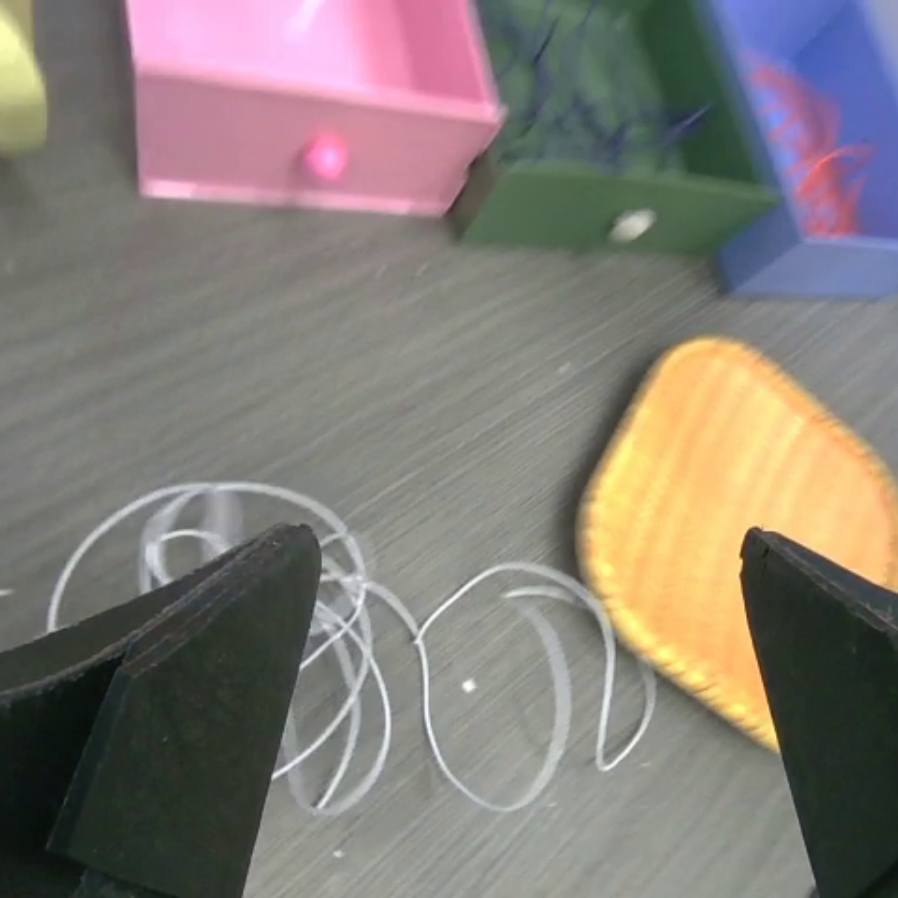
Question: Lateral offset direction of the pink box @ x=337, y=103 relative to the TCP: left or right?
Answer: left

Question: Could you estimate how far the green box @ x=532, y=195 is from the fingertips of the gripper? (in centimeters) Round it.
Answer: roughly 26 cm

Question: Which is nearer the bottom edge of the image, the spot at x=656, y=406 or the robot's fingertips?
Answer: the robot's fingertips

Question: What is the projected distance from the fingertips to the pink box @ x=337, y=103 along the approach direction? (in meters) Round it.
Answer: roughly 0.22 m

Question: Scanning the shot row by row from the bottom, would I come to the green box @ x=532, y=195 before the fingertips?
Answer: no

